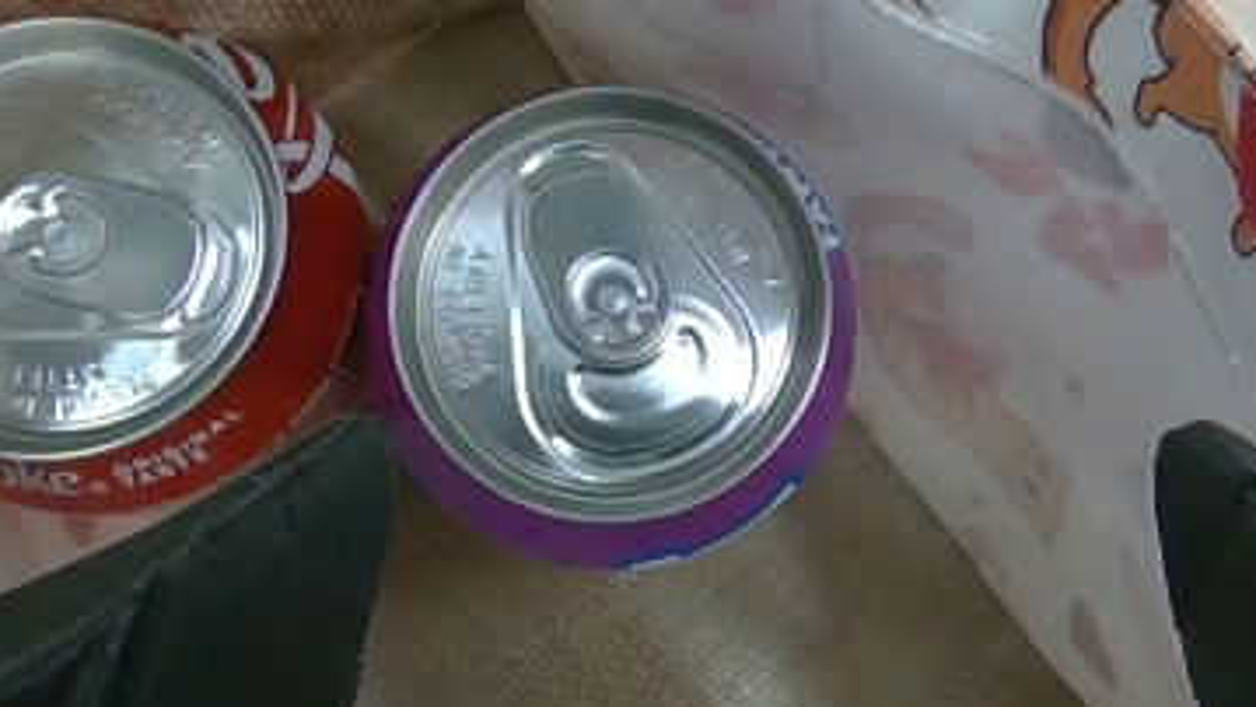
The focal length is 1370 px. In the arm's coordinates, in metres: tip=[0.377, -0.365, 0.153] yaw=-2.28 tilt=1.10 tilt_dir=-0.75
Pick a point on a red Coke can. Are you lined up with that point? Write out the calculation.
Red Coke can: pixel (50, 267)
Spot straight below the gripper: (763, 475)
Offset right in the picture: about -0.085 m
Offset up in the picture: about 0.022 m
Picture right, in the arm's axes = (cos(yaw), sin(yaw)) = (cos(-2.28), sin(-2.28)) = (-0.651, -0.759)
Picture up, in the arm's axes = (-sin(yaw), cos(yaw)) = (0.759, -0.651)
Move = offset right * picture right + offset up * picture up = -0.085 * (-0.651, -0.759) + 0.022 * (0.759, -0.651) = (0.072, 0.050) m
New position = tip + move = (0.377, -0.365) + (0.072, 0.050) = (0.449, -0.315) m
Distance to move = sqrt(0.072^2 + 0.050^2) = 0.088 m
Lined up (within 0.02 m)? 0.088 >= 0.02, so no
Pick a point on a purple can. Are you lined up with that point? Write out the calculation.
Purple can: pixel (624, 313)
Spot straight below the gripper: (763, 475)
Offset right in the picture: about -0.018 m
Offset up in the picture: about 0.019 m
Picture right, in the arm's axes = (cos(yaw), sin(yaw)) = (cos(-2.28), sin(-2.28)) = (-0.651, -0.759)
Picture up, in the arm's axes = (-sin(yaw), cos(yaw)) = (0.759, -0.651)
Move = offset right * picture right + offset up * picture up = -0.018 * (-0.651, -0.759) + 0.019 * (0.759, -0.651) = (0.026, 0.001) m
New position = tip + move = (0.377, -0.365) + (0.026, 0.001) = (0.403, -0.364) m
Distance to move = sqrt(0.026^2 + 0.001^2) = 0.026 m
Lined up (within 0.02 m)? 0.026 >= 0.02, so no
